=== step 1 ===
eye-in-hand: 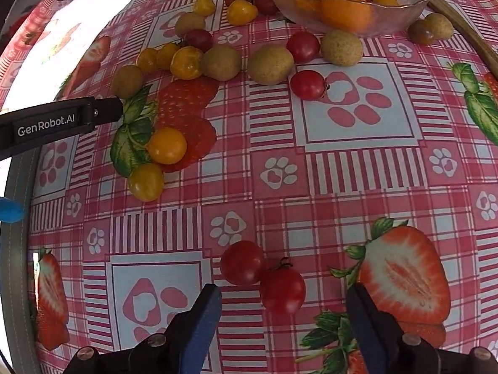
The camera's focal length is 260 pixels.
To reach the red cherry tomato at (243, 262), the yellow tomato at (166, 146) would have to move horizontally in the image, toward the right.
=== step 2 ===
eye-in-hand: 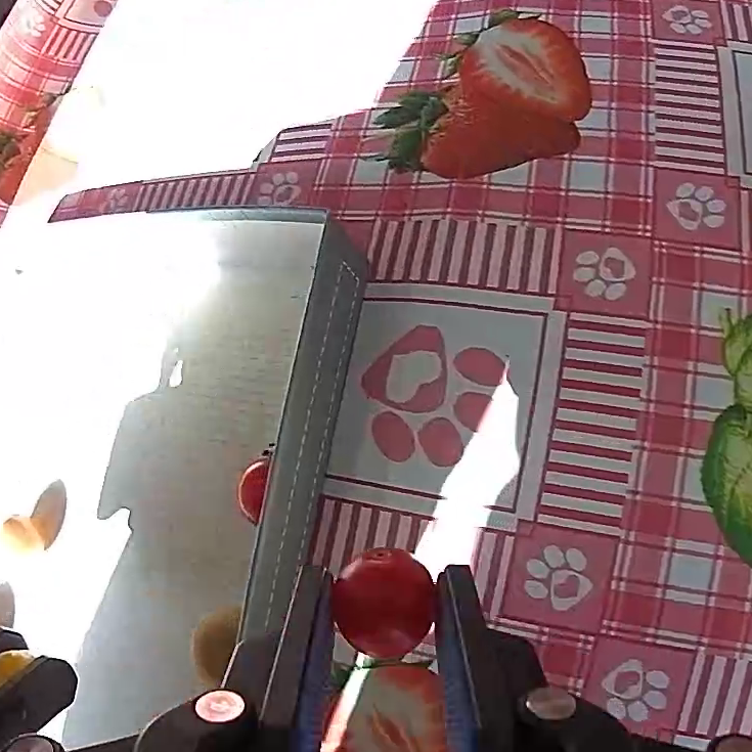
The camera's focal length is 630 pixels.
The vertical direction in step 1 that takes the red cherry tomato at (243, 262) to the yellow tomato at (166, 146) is up.
